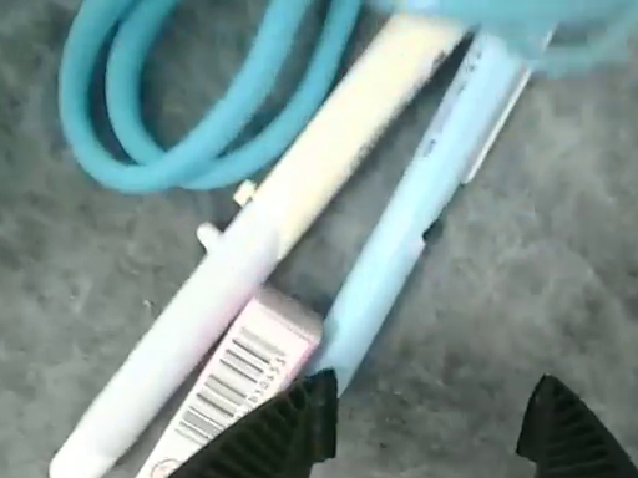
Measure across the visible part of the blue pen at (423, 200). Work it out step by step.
Physical size ≈ 7.2 cm
Edges: (333, 369), (505, 50)
Size in pixels = √((505 − 333)² + (369 − 50)²) = 362 px
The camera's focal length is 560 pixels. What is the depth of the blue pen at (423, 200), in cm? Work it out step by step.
Depth = focal length × physical size / size in pixels = 560 × 7.2 / 362 = 11.1 cm
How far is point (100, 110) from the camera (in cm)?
11.0
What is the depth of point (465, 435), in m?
0.133
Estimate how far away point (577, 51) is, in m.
0.110
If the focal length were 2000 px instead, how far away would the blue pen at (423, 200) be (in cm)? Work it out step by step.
Depth = focal length × physical size / size in pixels = 2000 × 7.2 / 362 = 39.8 cm
